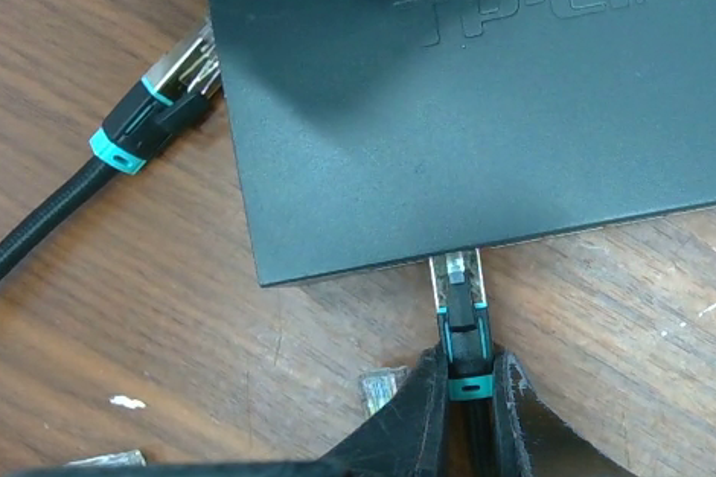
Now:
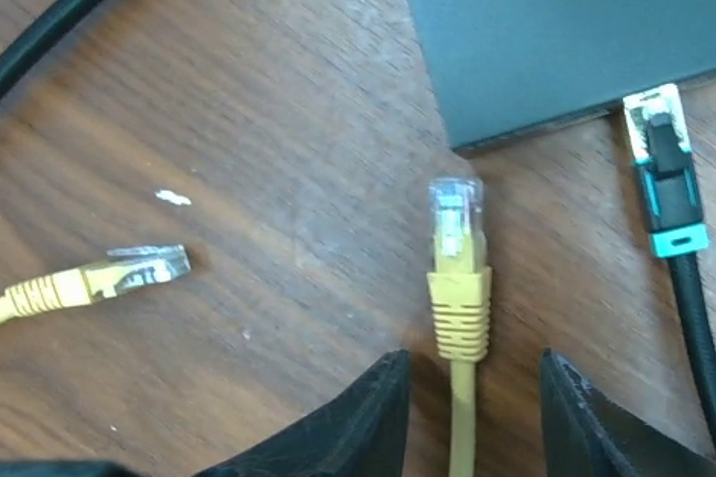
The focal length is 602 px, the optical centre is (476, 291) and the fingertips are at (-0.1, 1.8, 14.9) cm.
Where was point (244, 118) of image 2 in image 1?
[194, 320]
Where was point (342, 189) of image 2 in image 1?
[294, 381]
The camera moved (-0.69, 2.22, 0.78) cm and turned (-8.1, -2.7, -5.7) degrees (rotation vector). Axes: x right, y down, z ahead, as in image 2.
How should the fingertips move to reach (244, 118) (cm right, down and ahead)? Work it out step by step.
Same point in image 1: (194, 320)
Lens distortion: small
Corrected for the turn = (194, 320) rotated by (8.1, 2.7, 5.7) degrees = (229, 209)
Disparity in y = 209 - 118 = 91 px
Pixels from centre = 209 - 291 = -82 px
Depth = (focal length × move down - pixels from centre × move ahead) / disparity = (602 × 2.22 - (-82) × 0.78) / 91 = (1336.44 - (-63.96)) / 91 = 1400.4 / 91 = 15.4 cm
Right of the camera = (x - centre x) × depth / focal length = (244 - 476) × 15.4 / 602 = -5.9 cm
Down from the camera = (y - centre y) × depth / focal length = (118 - 291) × 15.4 / 602 = -4.4 cm
Offset = (right, down, depth) - fingertips = (-5.9, -4.4, 15.4) - (-0.1, 1.8, 14.9) = (-5.8, -6.2, 0.5) cm
Between the fingers? no
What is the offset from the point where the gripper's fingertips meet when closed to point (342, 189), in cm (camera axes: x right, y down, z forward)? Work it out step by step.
Same point in image 1: (294, 381)
Lens distortion: small
Corrected for the turn = (294, 381) rotated by (8.1, 2.7, 5.7) degrees = (322, 278)
Disparity in y = 278 - 189 = 89 px
Pixels from centre = 278 - 291 = -13 px
Depth = (focal length × move down - pixels from centre × move ahead) / disparity = (602 × 2.22 - (-13) × 0.78) / 89 = (1336.44 - (-10.14)) / 89 = 1346.58 / 89 = 15.1 cm
Right of the camera = (x - centre x) × depth / focal length = (342 - 476) × 15.1 / 602 = -3.4 cm
Down from the camera = (y - centre y) × depth / focal length = (189 - 291) × 15.1 / 602 = -2.6 cm
Offset = (right, down, depth) - fingertips = (-3.4, -2.6, 15.1) - (-0.1, 1.8, 14.9) = (-3.3, -4.4, 0.2) cm
Between the fingers? no
